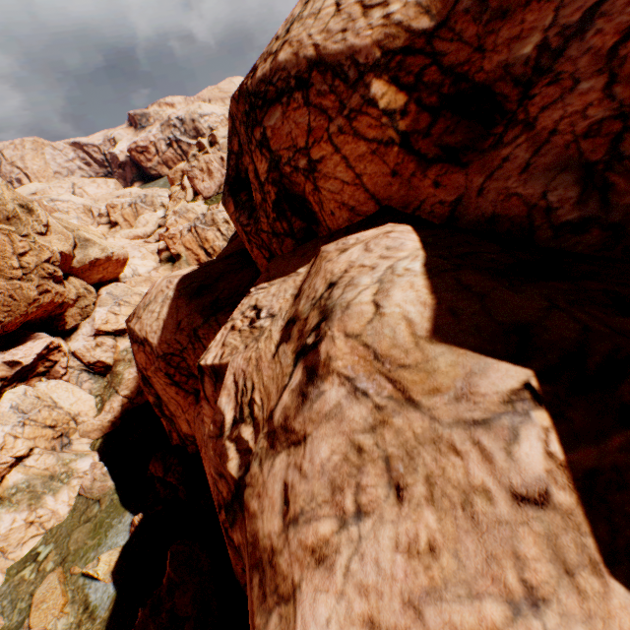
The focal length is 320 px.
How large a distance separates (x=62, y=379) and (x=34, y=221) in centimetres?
1535

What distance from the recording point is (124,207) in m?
70.1

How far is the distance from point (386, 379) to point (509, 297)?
209 centimetres

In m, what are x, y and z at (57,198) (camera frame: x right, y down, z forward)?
(-61.34, -27.80, 75.06)

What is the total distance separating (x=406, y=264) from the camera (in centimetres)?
602

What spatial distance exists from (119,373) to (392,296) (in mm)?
35223

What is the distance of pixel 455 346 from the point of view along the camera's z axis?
4531 millimetres

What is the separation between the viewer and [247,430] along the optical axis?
21.5 feet

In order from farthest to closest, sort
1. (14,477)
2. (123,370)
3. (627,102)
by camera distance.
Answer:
(123,370) → (14,477) → (627,102)

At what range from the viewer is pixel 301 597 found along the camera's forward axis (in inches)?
156

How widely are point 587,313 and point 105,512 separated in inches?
1203

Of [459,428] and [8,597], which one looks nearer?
[459,428]

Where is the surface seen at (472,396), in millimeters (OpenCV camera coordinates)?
(2054, 1062, 4121)

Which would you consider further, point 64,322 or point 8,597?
point 64,322

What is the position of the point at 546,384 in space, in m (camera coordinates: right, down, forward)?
(2.76, 0.83, 3.75)

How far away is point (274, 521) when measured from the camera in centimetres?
487

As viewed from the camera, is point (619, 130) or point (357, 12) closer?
point (619, 130)

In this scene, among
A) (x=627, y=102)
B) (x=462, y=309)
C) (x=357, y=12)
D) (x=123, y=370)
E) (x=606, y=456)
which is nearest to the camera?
(x=606, y=456)

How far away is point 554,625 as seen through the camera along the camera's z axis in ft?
9.35

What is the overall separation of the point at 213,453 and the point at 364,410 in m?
3.96

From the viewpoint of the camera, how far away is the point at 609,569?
113 inches

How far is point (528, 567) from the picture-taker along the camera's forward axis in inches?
123

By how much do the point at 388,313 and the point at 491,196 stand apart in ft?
13.2
